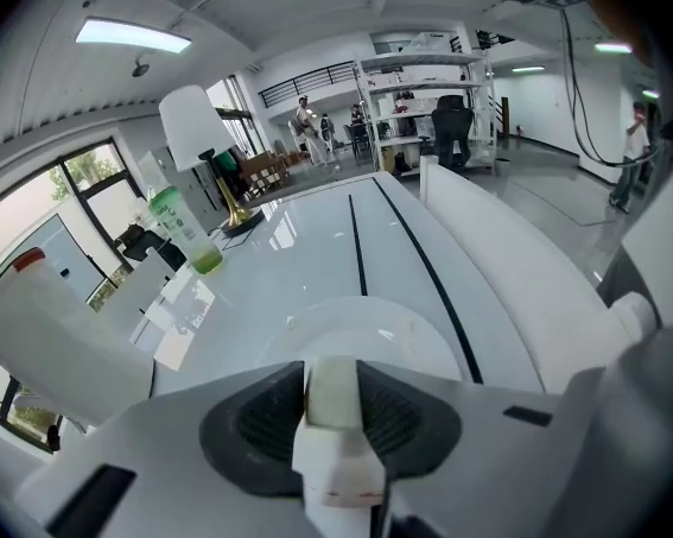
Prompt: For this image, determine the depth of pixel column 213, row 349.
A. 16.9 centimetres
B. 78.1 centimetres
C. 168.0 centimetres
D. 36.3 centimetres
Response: A

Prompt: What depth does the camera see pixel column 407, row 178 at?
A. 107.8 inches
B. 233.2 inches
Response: A

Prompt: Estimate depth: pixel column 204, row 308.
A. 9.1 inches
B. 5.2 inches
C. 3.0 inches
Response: A

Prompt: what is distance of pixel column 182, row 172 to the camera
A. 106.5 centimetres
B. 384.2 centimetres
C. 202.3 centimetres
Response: C

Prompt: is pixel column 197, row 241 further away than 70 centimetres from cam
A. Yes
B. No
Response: B

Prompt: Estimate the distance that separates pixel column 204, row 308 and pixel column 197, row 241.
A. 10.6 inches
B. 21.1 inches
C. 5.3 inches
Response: C

